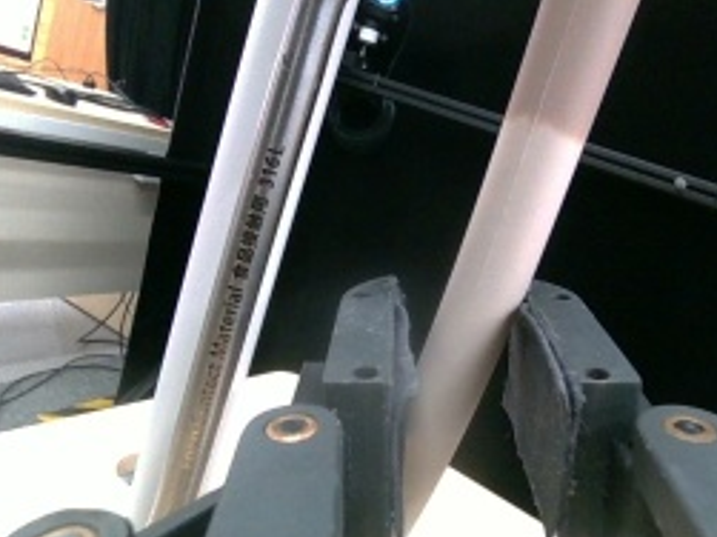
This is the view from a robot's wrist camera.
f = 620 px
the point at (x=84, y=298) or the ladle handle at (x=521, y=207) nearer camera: ladle handle at (x=521, y=207)
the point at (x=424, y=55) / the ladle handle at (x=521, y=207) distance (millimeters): 1329
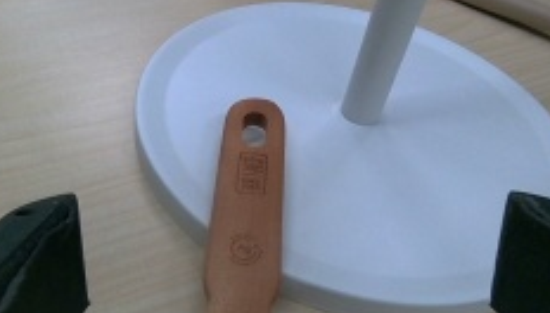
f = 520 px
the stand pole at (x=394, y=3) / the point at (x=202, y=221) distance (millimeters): 111
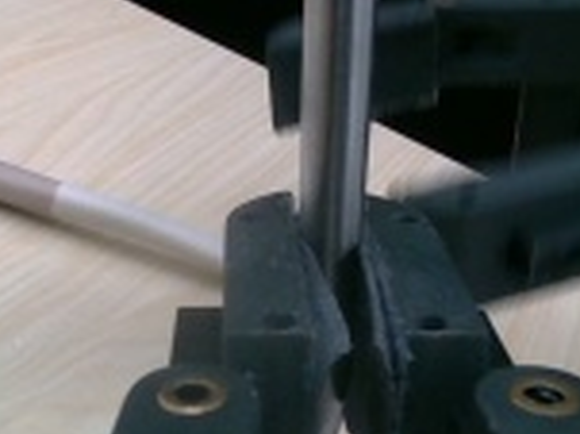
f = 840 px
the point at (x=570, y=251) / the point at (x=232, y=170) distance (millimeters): 290
